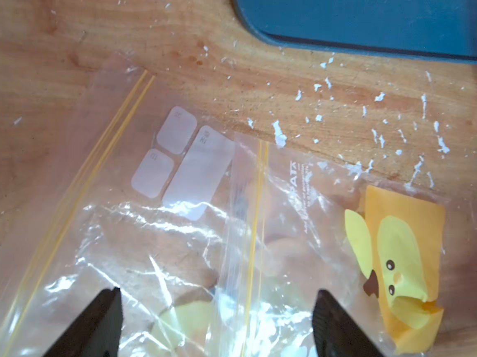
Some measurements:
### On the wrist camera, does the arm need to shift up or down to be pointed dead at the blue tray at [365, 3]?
up

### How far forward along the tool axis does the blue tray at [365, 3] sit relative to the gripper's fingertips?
roughly 18.0cm

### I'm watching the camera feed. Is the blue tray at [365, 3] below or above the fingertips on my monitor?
above

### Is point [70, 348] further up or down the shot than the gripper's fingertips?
down

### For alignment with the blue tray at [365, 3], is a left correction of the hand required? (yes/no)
no

